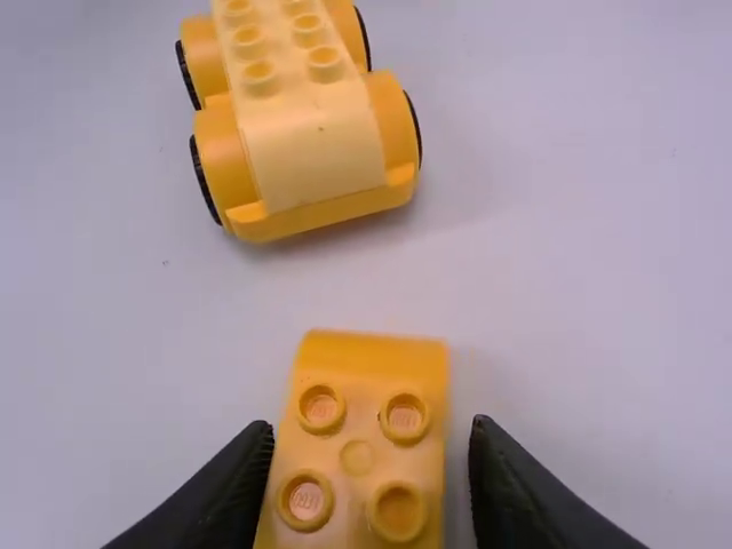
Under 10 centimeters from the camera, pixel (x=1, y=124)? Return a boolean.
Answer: False
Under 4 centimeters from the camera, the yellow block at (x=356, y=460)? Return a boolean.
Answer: False
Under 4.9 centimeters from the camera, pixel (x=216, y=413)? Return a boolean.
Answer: False
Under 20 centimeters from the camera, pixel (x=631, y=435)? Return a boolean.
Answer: True
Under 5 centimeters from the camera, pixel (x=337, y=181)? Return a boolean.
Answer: False
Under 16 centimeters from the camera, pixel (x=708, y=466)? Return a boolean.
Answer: True
